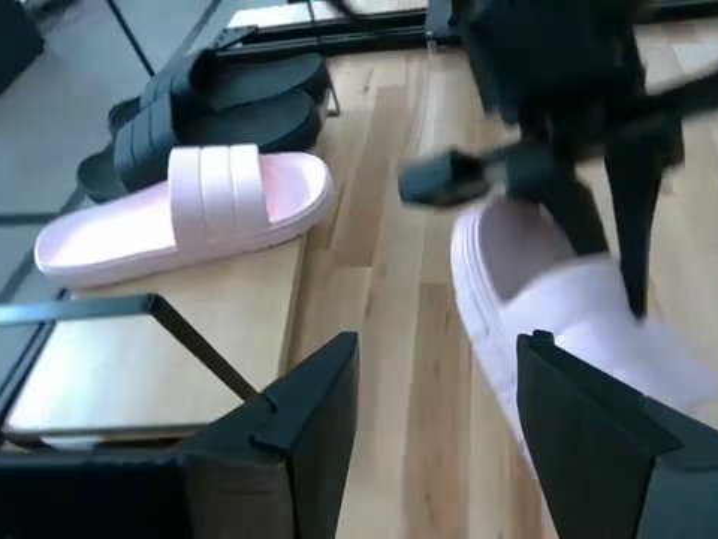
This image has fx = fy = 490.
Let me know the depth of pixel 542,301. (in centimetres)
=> 19.9cm
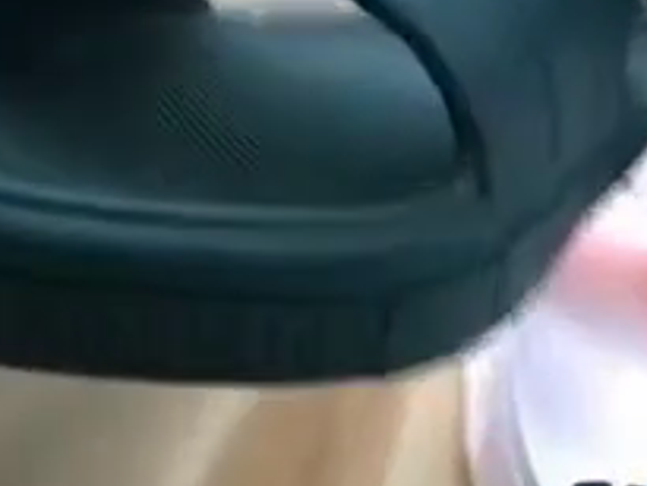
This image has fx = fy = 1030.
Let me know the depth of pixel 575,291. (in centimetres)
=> 37.1cm
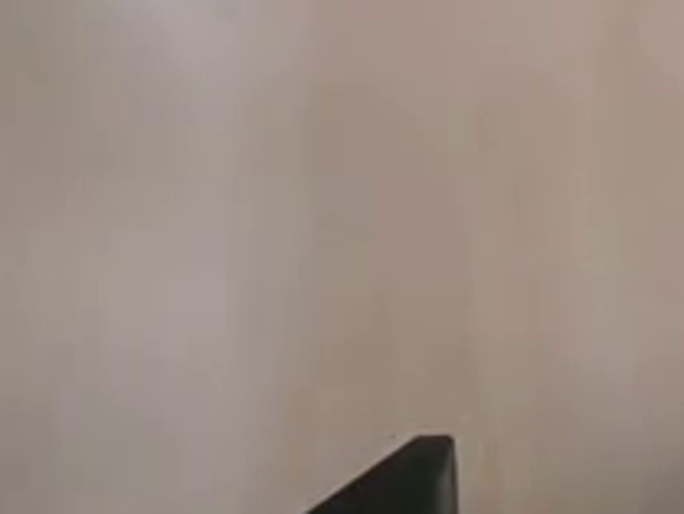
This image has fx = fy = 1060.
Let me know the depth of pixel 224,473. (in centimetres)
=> 14.9cm
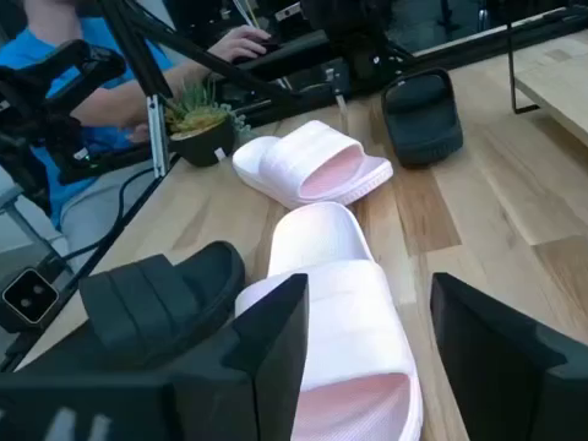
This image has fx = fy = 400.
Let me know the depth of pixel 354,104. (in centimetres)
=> 65.8cm
